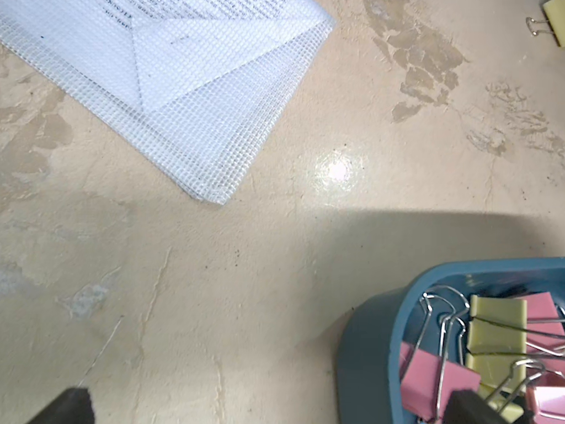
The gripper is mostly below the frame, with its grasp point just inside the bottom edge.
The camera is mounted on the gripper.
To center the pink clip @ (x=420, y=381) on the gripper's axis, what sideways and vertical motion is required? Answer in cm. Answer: Move 7.5 cm to the right and 7.8 cm down.
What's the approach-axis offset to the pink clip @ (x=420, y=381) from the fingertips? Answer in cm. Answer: 6.8 cm from the fingertips.
